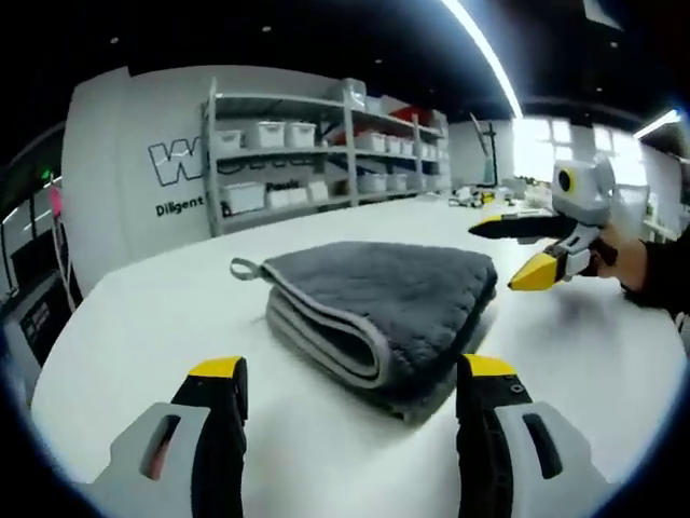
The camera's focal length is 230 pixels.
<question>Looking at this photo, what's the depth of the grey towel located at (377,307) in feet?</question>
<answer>0.4 ft.</answer>
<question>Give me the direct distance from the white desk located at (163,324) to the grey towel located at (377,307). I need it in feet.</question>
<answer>0.9 ft.</answer>
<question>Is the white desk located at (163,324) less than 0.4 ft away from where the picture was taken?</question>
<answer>No.</answer>
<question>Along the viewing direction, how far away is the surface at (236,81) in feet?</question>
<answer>6.0 ft.</answer>
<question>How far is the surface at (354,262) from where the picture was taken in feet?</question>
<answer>0.7 ft.</answer>
